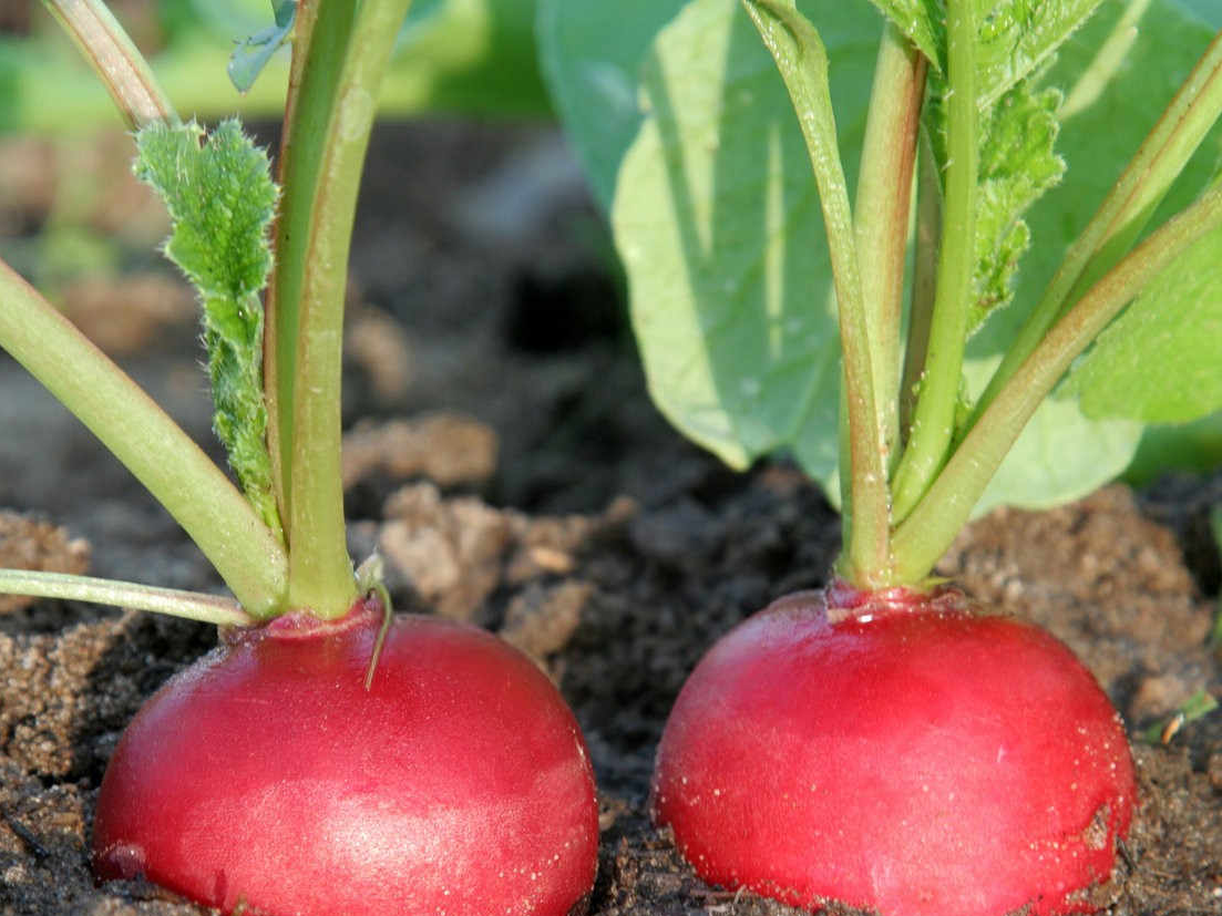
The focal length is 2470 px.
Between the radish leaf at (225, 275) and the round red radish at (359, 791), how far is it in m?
0.035 m
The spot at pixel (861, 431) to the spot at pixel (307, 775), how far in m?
0.045 m
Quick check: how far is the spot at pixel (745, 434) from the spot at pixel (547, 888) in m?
0.062 m
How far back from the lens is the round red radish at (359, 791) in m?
0.164 m
